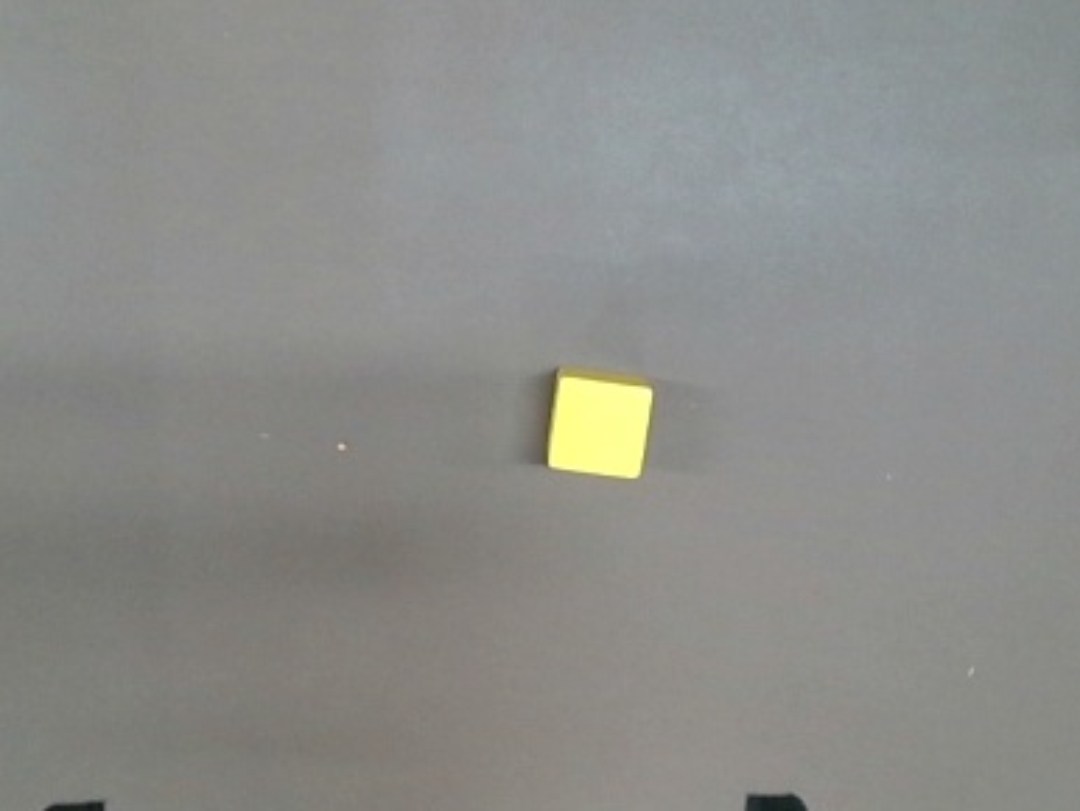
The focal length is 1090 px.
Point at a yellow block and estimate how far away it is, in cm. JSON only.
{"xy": [600, 412], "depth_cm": 57.3}
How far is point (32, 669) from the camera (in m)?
0.67
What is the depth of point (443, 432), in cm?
62.6
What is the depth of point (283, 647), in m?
0.65
